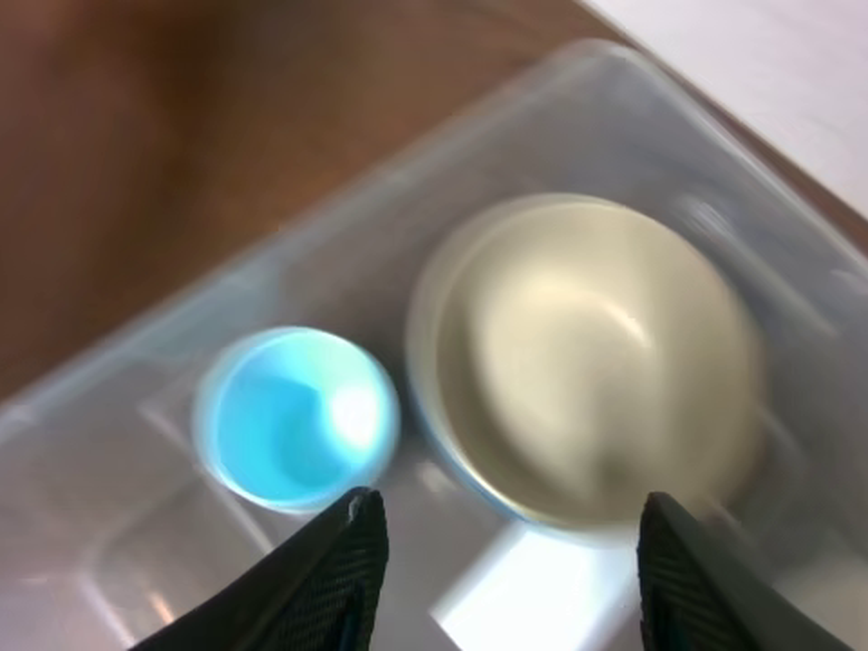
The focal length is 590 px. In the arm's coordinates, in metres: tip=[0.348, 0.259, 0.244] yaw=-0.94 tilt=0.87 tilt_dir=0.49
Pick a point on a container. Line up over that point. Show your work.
Container: pixel (94, 536)
Going straight down, the gripper lands at: (429, 577)
Offset right in the picture ≈ -0.175 m
Offset up in the picture ≈ 0.016 m
Picture right, in the arm's axes = (cos(yaw), sin(yaw)) = (cos(-0.94), sin(-0.94)) = (0.590, -0.808)
Picture up, in the arm's axes = (-sin(yaw), cos(yaw)) = (0.808, 0.590)
Move = offset right * picture right + offset up * picture up = -0.175 * (0.590, -0.808) + 0.016 * (0.808, 0.590) = (-0.090, 0.151) m
New position = tip + move = (0.348, 0.259) + (-0.090, 0.151) = (0.258, 0.410) m
Distance to move = sqrt((-0.090)^2 + 0.151^2) = 0.176 m
Already lined up (within 0.02 m)? 0.176 >= 0.02, so no
